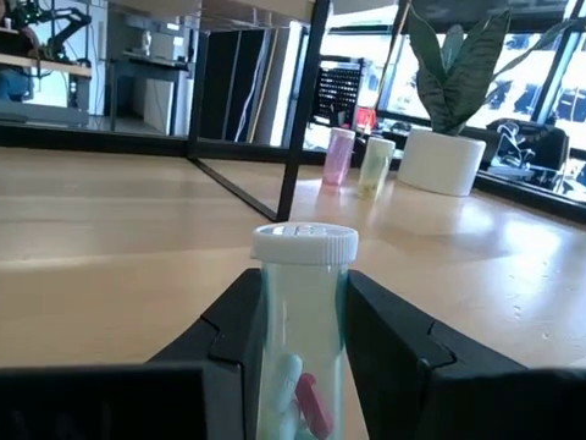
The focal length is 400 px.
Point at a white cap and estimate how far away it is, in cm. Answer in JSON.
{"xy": [288, 243], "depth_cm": 9.5}
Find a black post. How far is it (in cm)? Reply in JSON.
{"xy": [291, 181], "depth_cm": 28.3}
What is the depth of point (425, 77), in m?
0.517
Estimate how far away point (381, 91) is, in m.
3.675
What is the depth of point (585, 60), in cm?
284.7
